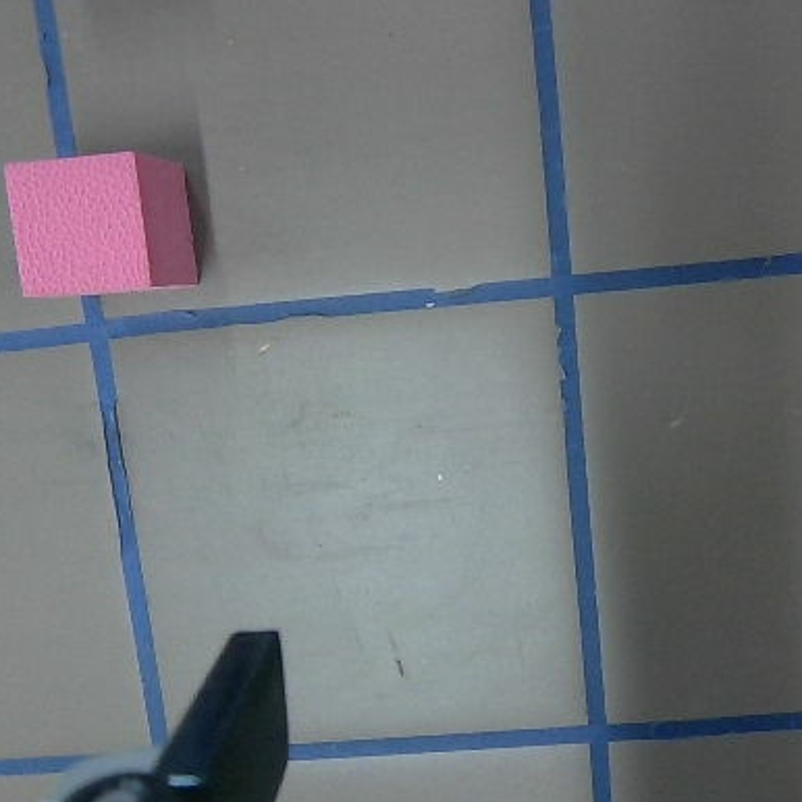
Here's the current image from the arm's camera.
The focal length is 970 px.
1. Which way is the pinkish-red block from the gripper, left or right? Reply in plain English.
My answer: left.
